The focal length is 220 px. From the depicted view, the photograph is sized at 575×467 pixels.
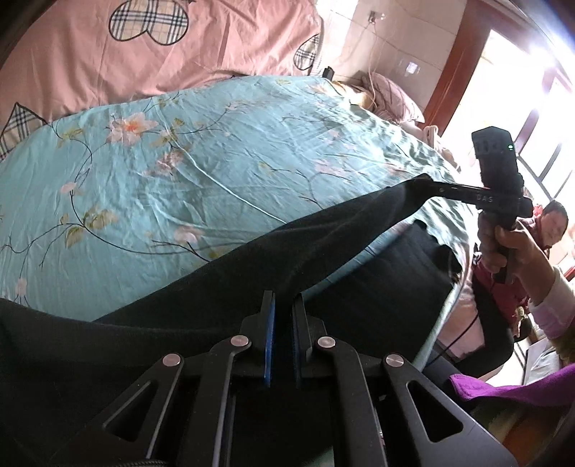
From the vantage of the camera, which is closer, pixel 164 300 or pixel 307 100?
pixel 164 300

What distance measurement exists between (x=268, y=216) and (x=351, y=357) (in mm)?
219

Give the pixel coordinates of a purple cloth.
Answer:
[510, 388]

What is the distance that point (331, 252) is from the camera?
0.615 feet

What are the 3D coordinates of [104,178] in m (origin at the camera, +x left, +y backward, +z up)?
(0.278, -0.253, 0.098)

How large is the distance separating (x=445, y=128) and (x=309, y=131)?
1.687 meters

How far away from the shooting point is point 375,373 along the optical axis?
0.207 ft

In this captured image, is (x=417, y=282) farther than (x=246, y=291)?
Yes

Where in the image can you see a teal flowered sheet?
(187, 172)

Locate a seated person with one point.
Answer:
[550, 226]

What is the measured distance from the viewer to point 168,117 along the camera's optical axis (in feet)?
1.170

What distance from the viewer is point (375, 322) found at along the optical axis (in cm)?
20.1

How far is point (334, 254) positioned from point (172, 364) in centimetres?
15.3

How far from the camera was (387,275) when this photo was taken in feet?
0.770

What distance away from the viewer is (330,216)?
0.207 m

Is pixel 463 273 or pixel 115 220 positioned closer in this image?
pixel 115 220

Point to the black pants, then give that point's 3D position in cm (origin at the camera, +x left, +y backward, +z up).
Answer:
[323,244], at (-3.5, -18.9, -0.3)

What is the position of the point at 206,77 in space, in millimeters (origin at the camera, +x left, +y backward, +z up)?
(205, -450, 436)

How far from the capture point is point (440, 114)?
1.224 m

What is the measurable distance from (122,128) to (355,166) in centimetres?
46.1

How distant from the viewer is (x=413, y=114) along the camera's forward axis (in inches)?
45.53
